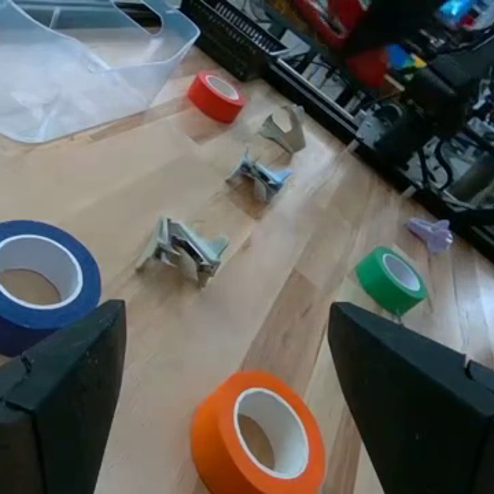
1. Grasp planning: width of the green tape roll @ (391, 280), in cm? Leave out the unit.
5.9
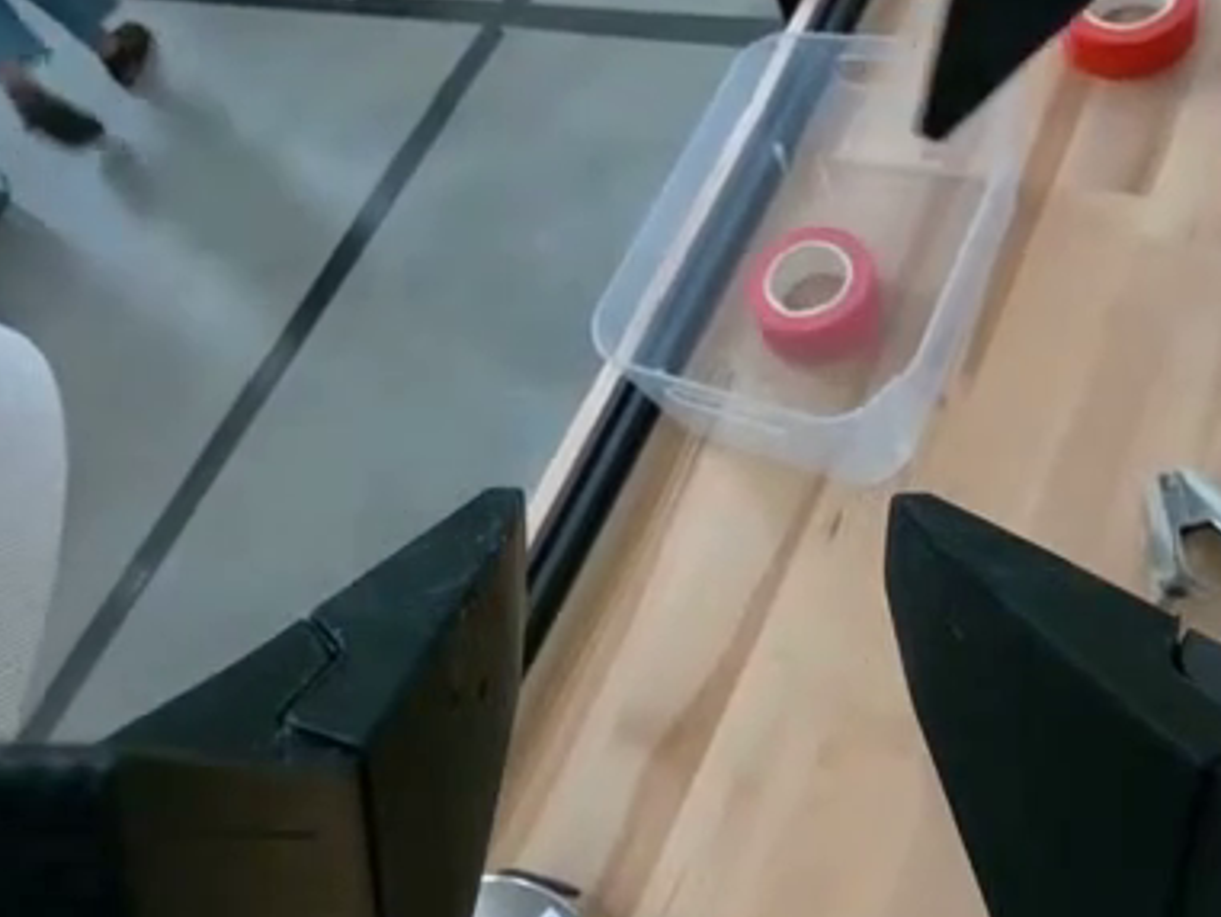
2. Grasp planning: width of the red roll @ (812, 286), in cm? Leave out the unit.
6.2
